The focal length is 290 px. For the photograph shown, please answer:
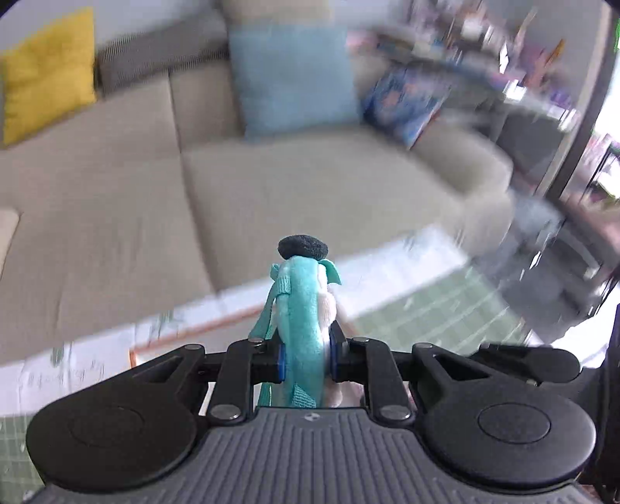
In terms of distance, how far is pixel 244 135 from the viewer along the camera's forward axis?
0.86m

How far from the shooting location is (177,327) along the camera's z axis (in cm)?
47.0

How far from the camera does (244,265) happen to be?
0.57 metres

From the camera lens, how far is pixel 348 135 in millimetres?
940

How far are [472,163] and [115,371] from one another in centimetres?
110.9

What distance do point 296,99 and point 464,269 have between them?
28.83 inches

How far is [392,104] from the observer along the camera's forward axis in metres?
0.91

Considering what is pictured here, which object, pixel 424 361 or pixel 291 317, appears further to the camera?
pixel 291 317

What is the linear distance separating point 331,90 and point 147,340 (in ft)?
3.10

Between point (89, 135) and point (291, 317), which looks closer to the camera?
point (291, 317)

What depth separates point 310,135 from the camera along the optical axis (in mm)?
920

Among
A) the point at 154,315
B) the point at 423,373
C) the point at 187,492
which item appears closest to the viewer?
the point at 187,492

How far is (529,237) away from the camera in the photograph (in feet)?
4.21

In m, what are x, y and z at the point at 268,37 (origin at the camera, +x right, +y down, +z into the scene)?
(-0.147, -0.755, 0.762)

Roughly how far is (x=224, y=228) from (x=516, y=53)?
1.90 metres

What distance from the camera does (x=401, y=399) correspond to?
64 mm

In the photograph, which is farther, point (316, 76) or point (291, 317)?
point (316, 76)

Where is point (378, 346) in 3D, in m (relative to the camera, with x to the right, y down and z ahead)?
(0.024, 0.031, 0.097)

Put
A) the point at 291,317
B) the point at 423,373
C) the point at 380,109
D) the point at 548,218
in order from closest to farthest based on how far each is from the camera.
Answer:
1. the point at 423,373
2. the point at 291,317
3. the point at 380,109
4. the point at 548,218

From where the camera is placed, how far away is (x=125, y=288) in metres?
0.50

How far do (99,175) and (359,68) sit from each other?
1.08 m

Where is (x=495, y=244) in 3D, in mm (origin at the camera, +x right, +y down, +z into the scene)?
(713, -58, 956)

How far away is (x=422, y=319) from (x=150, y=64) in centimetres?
110.9
